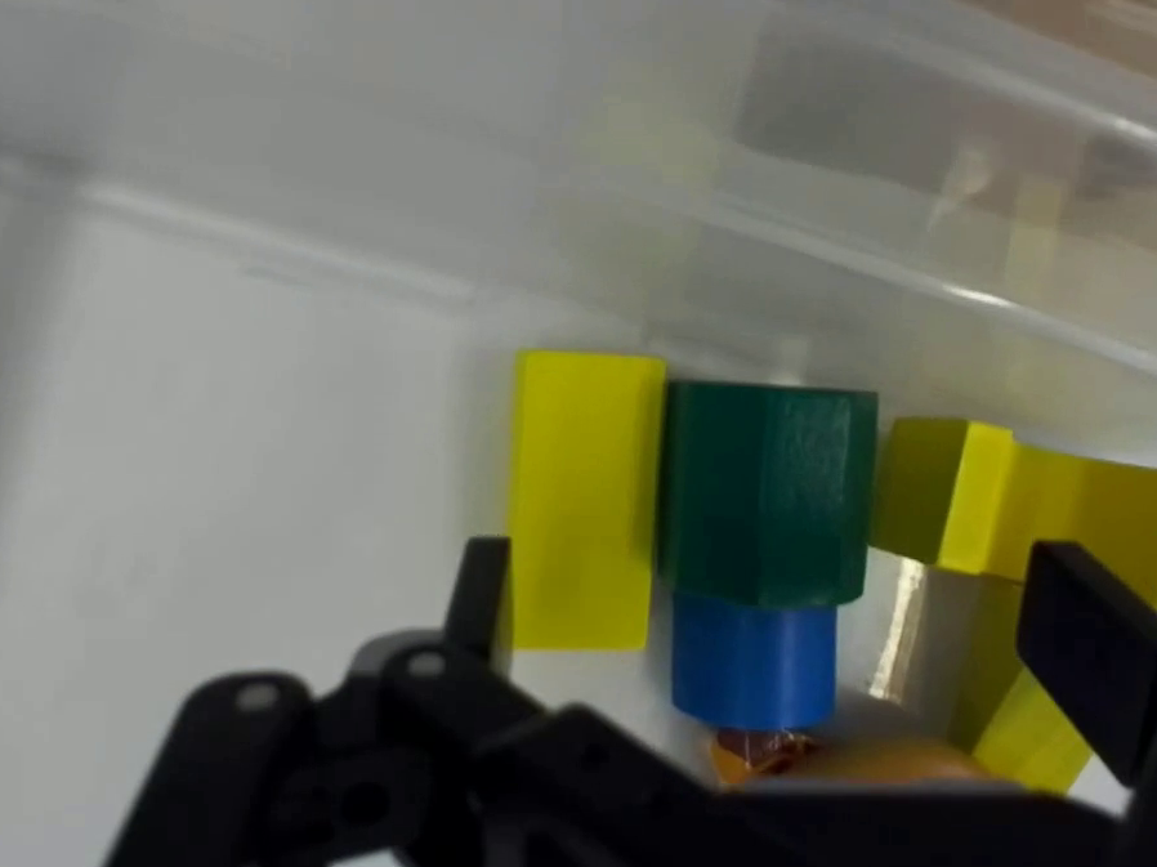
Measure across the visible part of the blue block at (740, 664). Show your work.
True span ~ 3.4 cm
Edges: (672, 659), (835, 671)
Span in the image = sqrt((835 - 672)**2 + (671 - 659)**2) = 163 px
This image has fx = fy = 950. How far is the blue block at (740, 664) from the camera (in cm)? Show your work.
Depth = focal length * true span / span in the image = 950 * 3.4 / 163 = 19.8 cm
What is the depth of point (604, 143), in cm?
20.0
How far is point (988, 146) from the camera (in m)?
0.188
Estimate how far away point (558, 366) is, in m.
0.185
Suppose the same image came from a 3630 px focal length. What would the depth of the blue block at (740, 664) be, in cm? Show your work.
Depth = focal length * true span / span in the image = 3630 * 3.4 / 163 = 75.7 cm
